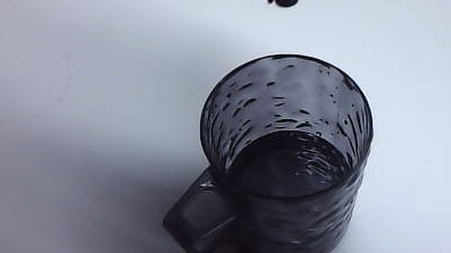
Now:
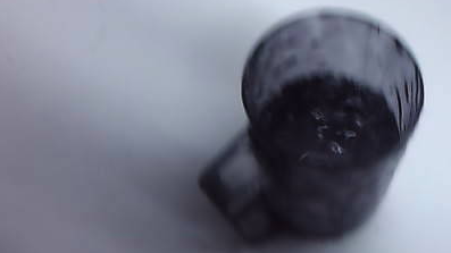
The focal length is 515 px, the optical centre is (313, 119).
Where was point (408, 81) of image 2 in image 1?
[359, 111]
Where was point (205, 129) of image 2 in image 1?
[171, 169]
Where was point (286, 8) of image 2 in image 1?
[245, 45]
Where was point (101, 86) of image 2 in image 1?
[66, 134]
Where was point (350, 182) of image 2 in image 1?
[310, 211]
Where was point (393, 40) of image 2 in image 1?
[342, 74]
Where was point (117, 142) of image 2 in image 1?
[85, 188]
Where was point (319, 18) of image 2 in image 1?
[272, 58]
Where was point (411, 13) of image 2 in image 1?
[365, 42]
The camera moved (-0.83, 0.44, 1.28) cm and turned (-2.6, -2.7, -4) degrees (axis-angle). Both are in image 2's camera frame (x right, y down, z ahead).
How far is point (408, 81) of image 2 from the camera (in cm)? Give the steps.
Same point in image 1: (359, 111)
Lens distortion: small
With the camera's turn undone = (359, 111) rotated by (2.6, 2.7, 4) degrees = (385, 92)
Shift in x = 385 − 408 = -23 px
Pixels from centre = 385 − 313 = 72 px
Depth = (focal length × move right − pixels from centre × move ahead) / shift = (515 × (-0.83) − 72 × 1.28) / (-23) = (-427.45 − 92.16) / (-23) = -519.61 / (-23) = 22.6 cm
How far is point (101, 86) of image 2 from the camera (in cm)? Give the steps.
Same point in image 1: (66, 134)
Lens distortion: small
With the camera's turn undone = (66, 134) rotated by (2.6, 2.7, 4) degrees = (95, 94)
Shift in y = 94 − 86 = 8 px, too small to triangulate
Depth by eye ≈ 32.3 cm
